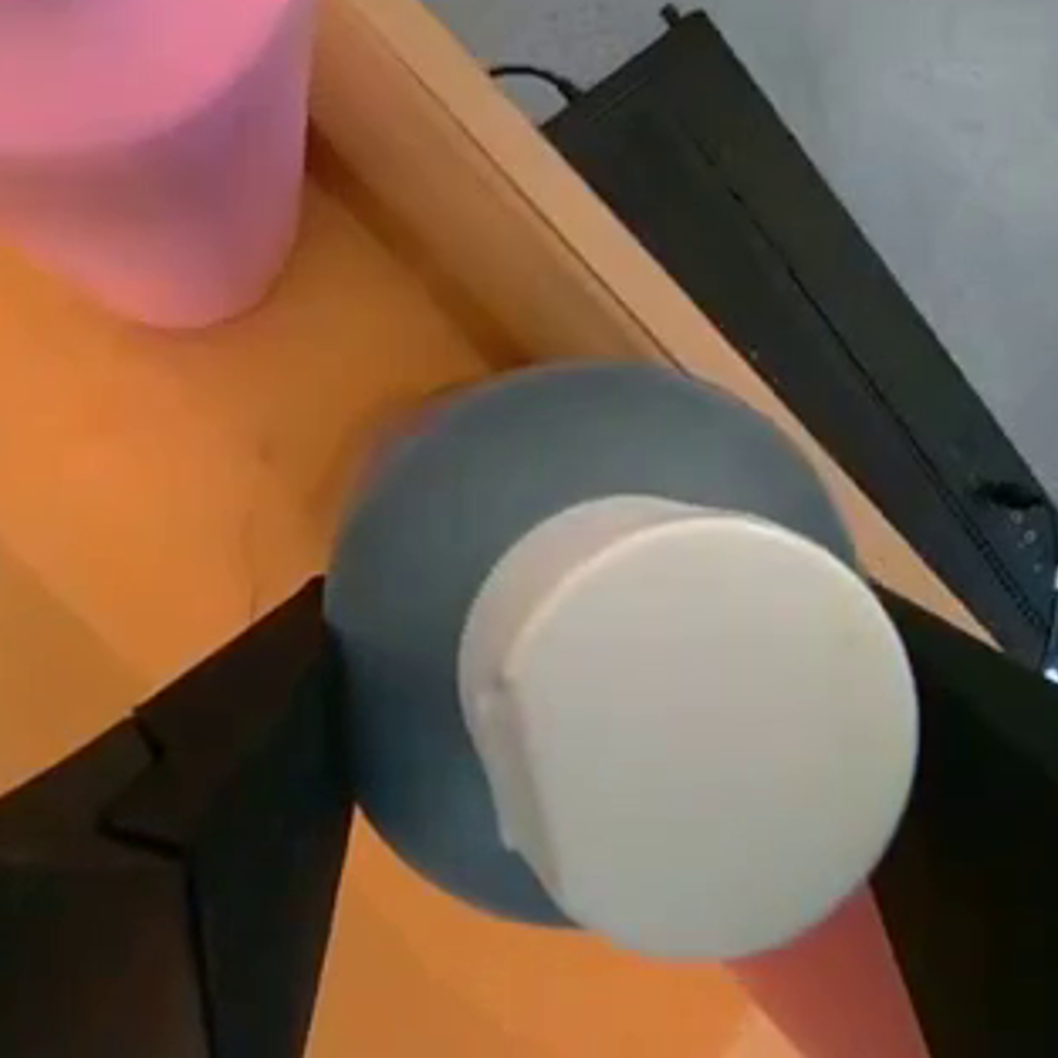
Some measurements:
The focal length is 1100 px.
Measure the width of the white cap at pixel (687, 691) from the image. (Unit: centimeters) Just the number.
2.8
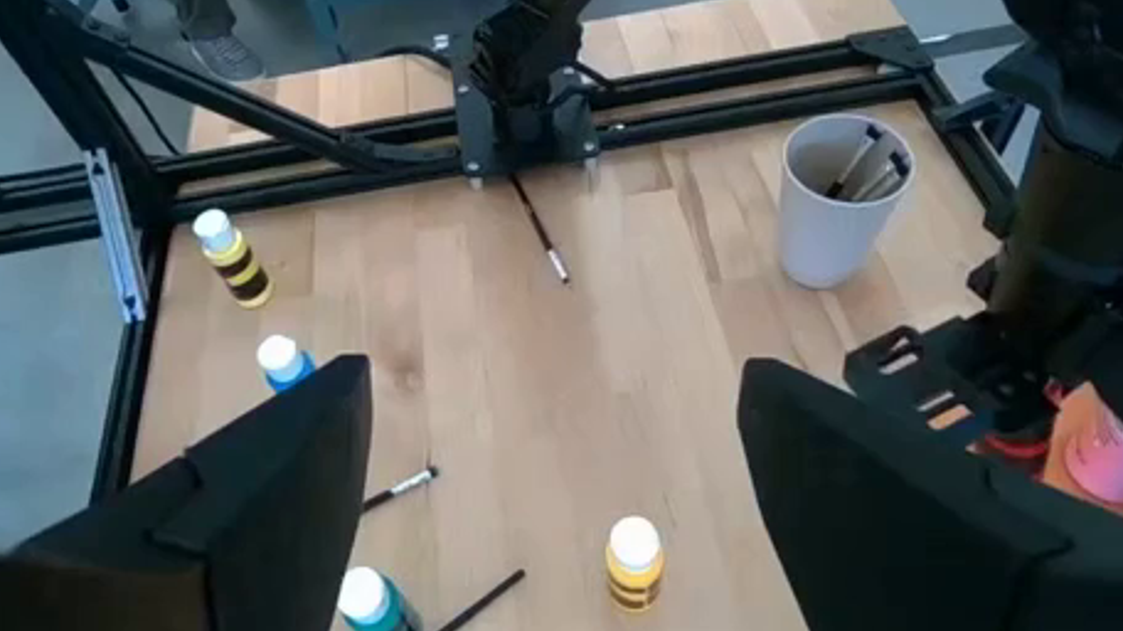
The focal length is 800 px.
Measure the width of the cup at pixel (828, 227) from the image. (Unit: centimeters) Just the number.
7.8
